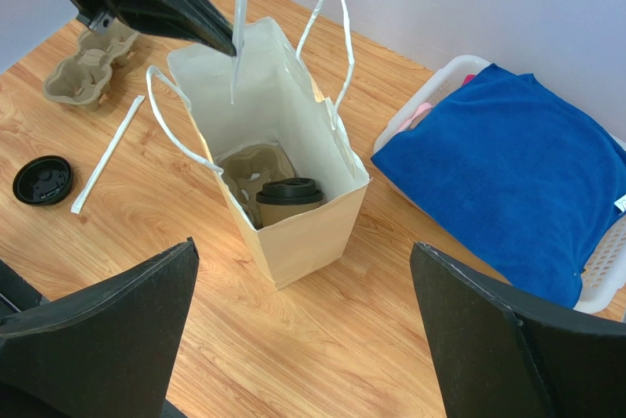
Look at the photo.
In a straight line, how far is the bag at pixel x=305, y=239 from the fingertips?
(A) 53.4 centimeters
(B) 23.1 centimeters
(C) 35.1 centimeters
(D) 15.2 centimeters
B
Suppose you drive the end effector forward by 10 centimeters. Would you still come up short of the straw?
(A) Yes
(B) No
A
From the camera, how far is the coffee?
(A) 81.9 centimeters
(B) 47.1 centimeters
B
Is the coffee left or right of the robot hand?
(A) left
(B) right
A
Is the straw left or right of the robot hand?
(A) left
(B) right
A
